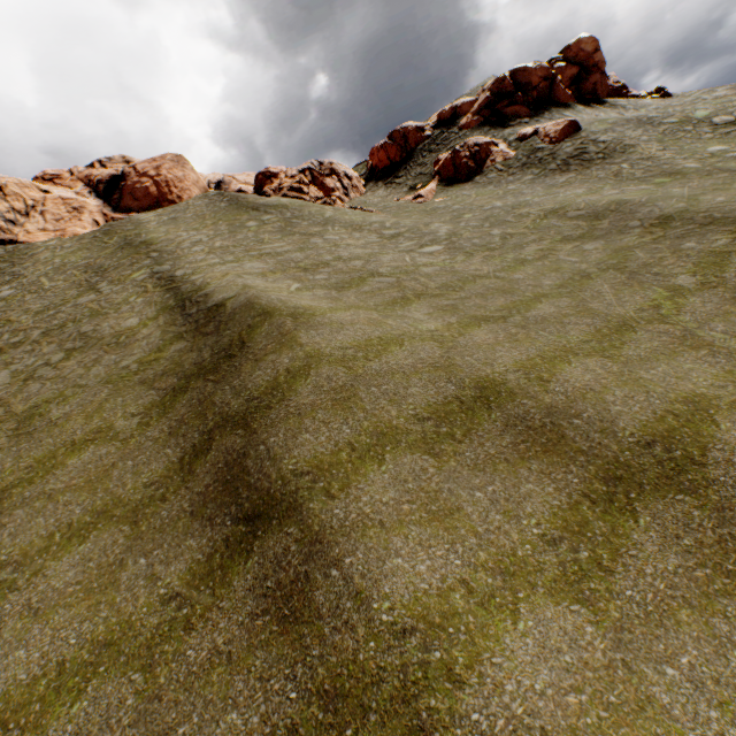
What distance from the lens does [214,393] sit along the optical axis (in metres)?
10.6

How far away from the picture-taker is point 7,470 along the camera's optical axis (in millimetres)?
10234

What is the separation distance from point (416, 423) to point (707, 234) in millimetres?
15849

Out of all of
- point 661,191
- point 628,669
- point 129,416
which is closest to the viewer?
point 628,669

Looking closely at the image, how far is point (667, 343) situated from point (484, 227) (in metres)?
15.1

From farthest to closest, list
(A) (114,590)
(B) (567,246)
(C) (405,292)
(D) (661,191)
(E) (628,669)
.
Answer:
1. (D) (661,191)
2. (B) (567,246)
3. (C) (405,292)
4. (A) (114,590)
5. (E) (628,669)

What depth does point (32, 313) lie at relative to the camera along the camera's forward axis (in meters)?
18.9

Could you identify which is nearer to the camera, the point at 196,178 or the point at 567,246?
the point at 567,246

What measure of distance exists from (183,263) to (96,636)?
60.6ft

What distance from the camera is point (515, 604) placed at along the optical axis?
221 inches

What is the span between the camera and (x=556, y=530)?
6.56 m

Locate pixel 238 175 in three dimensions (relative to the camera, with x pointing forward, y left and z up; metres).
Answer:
(71.25, 25.05, 37.29)

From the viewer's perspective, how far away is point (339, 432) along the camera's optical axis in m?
8.28

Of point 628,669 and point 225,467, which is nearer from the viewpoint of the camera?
point 628,669

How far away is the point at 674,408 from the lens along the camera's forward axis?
808 centimetres

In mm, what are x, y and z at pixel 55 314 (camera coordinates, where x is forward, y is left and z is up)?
(18375, 15590, 2670)

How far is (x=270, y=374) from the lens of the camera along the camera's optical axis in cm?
1036

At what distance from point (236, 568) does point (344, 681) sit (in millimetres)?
2686

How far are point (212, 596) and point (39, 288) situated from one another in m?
23.9

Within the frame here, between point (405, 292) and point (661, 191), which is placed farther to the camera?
point (661, 191)

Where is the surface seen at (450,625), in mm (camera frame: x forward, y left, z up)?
(5273, -1178, -3683)

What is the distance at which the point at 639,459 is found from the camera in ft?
23.9

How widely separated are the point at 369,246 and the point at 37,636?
20759 millimetres
